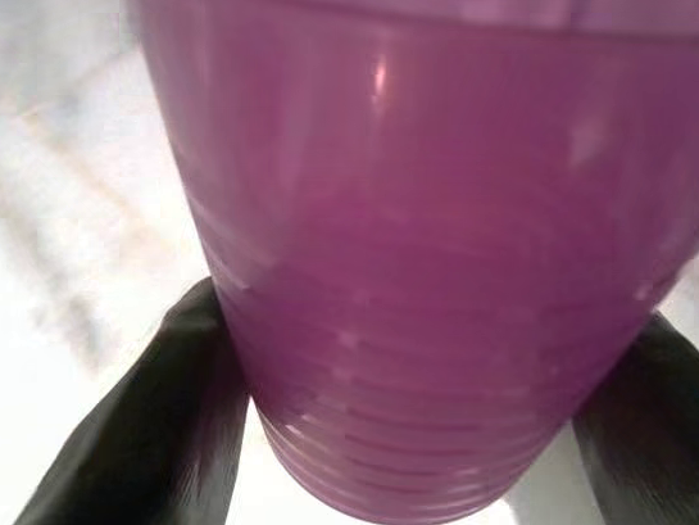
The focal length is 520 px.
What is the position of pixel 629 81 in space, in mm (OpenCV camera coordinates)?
(38, -25, 69)

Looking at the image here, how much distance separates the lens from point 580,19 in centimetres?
7.2

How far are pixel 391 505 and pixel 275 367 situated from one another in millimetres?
37

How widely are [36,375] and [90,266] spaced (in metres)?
0.141

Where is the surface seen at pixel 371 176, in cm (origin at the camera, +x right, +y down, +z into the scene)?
(0.3, -1.1, 6.5)

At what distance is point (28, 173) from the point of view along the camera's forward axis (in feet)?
1.997

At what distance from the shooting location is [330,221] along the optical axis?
68 millimetres

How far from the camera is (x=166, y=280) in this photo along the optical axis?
606mm

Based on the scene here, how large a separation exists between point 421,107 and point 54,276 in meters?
0.648

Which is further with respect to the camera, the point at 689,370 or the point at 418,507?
the point at 418,507

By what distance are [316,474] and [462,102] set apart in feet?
0.205

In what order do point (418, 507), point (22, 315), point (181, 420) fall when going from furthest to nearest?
point (22, 315) → point (418, 507) → point (181, 420)

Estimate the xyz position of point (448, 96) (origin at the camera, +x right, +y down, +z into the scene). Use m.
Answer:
(0.012, -0.019, 0.060)

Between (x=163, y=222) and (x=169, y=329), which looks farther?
(x=163, y=222)

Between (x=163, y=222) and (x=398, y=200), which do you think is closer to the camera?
(x=398, y=200)

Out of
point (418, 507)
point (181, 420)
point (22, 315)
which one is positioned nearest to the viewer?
point (181, 420)

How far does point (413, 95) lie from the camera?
2.41 inches

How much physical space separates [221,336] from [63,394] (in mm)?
636

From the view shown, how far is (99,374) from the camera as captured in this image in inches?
23.83

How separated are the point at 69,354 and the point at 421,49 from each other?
65.1 centimetres

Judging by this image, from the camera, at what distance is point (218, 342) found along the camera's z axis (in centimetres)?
7.1

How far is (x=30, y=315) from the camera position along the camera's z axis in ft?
1.982

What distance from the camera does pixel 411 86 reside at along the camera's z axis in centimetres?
6.1
